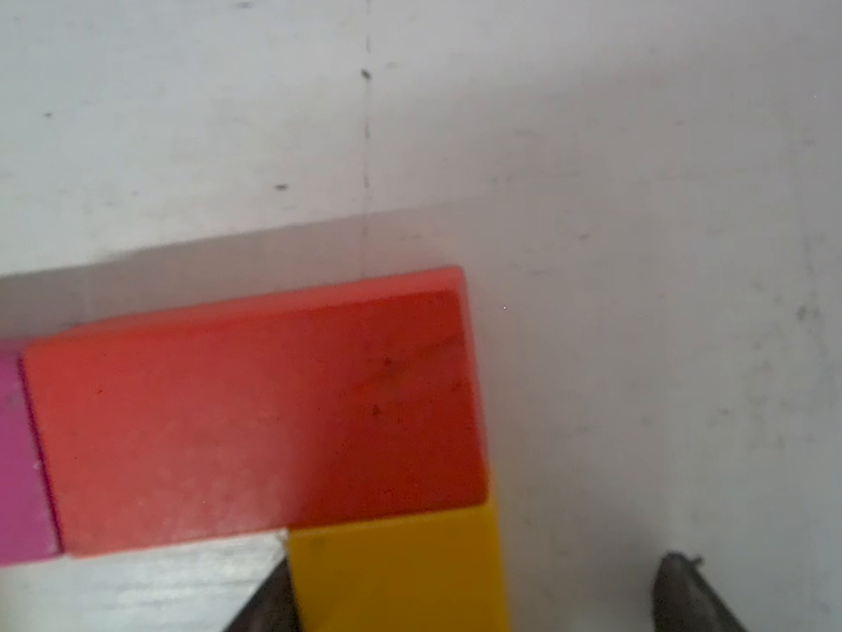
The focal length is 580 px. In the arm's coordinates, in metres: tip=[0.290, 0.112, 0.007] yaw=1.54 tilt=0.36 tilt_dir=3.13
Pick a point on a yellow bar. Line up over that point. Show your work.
Yellow bar: at (398, 584)
Where the gripper would land: (499, 594)
Gap right in the image ~ -0.014 m
Gap up in the image ~ 0.011 m
Image right, in the arm's axes = (cos(yaw), sin(yaw)) = (cos(1.54), sin(1.54)) = (0.031, 1.000)
Image up, in the arm's axes = (-sin(yaw), cos(yaw)) = (-1.000, 0.031)
Move = gap right * image right + gap up * image up = -0.014 * (0.031, 1.000) + 0.011 * (-1.000, 0.031) = (-0.011, -0.014) m
Target = tip + move = (0.290, 0.112) + (-0.011, -0.014) = (0.279, 0.098) m
Length of the move = sqrt((-0.011)**2 + (-0.014)**2) = 0.018 m
Lined up before moving (within 0.02 m)? 0.018 < 0.02, so yes
